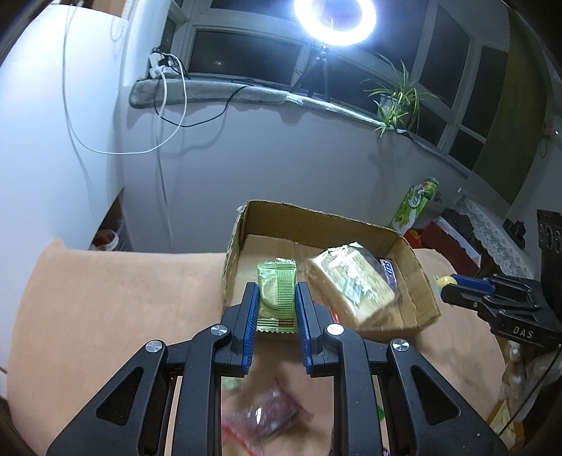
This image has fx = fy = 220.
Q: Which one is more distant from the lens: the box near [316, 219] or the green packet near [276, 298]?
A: the box
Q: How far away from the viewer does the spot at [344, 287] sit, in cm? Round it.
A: 24cm
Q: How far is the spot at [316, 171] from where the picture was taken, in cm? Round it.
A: 68cm
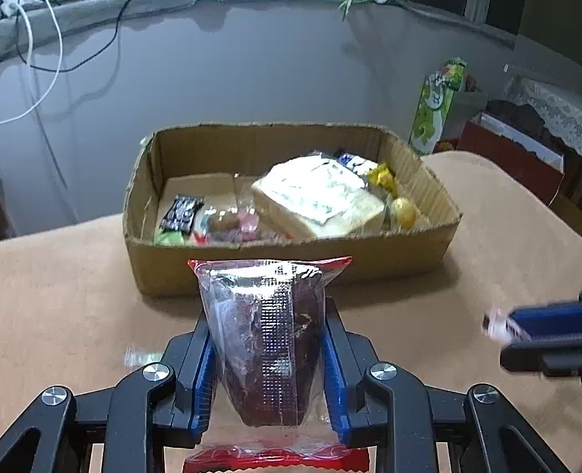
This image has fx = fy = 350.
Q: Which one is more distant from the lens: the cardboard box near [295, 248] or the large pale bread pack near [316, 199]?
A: the large pale bread pack
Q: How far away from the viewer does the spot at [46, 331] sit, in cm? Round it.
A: 20cm
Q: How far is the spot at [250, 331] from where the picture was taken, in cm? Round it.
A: 9cm
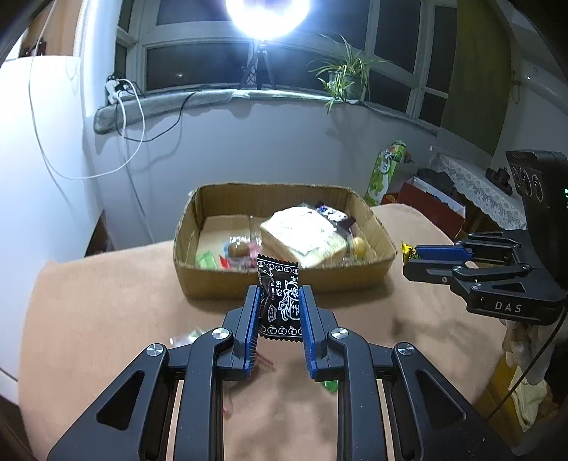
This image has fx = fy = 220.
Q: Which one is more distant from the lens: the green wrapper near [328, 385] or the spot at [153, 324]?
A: the spot at [153, 324]
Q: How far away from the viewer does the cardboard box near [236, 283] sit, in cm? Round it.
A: 21cm
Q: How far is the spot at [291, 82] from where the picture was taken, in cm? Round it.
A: 121cm
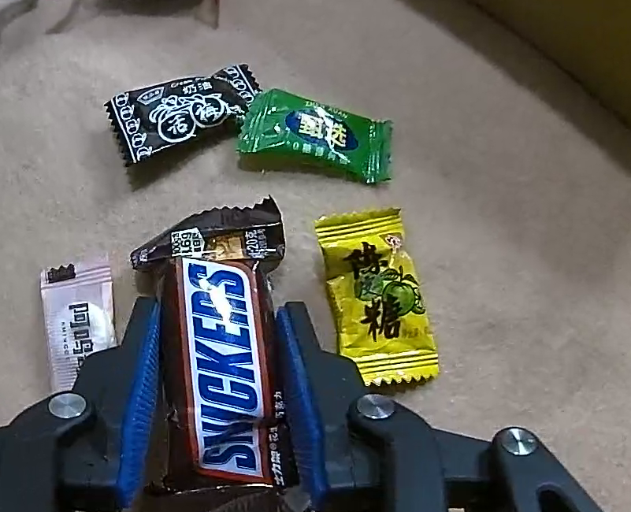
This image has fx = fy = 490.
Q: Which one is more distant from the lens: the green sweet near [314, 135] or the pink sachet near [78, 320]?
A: the green sweet
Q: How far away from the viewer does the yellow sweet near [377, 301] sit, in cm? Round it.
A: 12cm
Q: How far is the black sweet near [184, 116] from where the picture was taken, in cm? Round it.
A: 14cm
